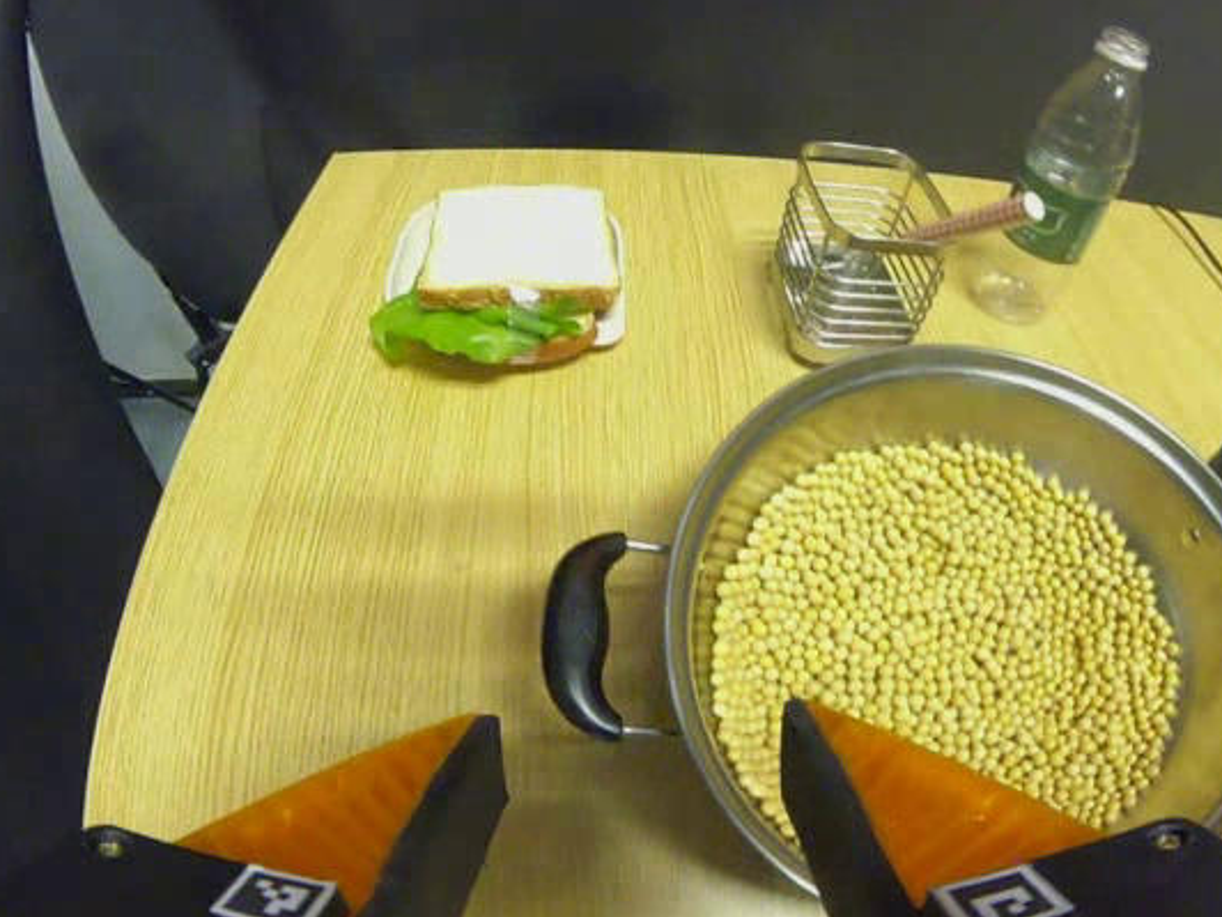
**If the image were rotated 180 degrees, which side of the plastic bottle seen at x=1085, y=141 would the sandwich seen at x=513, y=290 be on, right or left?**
right

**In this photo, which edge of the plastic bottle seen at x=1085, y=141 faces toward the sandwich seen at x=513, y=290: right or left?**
left

